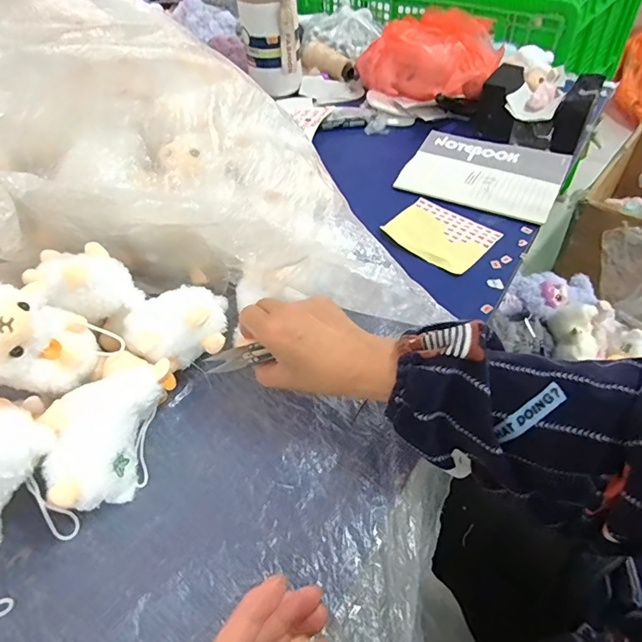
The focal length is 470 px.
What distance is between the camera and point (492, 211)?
600mm

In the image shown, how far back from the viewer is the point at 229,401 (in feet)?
1.375

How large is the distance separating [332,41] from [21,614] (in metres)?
0.971

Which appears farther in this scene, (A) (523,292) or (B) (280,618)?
(A) (523,292)

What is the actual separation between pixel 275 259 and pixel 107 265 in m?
0.143

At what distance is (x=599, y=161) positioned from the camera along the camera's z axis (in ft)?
5.306

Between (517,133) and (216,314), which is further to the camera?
(517,133)

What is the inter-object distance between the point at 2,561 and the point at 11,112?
0.331 metres

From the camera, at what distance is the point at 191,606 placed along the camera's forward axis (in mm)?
313

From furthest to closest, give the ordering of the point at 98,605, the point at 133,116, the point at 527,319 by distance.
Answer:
the point at 527,319 > the point at 133,116 > the point at 98,605

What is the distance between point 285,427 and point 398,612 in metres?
0.159

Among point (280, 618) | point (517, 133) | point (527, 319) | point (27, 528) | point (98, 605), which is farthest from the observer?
point (527, 319)

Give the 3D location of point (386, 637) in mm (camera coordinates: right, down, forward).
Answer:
(43, 207, 304)

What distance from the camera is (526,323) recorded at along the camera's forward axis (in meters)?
0.804

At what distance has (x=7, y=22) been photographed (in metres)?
0.470

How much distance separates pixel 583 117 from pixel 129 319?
25.14 inches

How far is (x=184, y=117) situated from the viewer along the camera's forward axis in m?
0.428

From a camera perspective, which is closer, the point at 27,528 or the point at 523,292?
the point at 27,528

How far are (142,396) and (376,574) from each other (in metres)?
0.225

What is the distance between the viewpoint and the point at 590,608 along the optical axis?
41.4 cm

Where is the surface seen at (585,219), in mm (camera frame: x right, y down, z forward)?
(609, -232, 1070)

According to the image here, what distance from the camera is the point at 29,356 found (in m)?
0.310

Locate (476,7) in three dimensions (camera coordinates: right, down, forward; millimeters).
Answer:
(288, -582, 868)
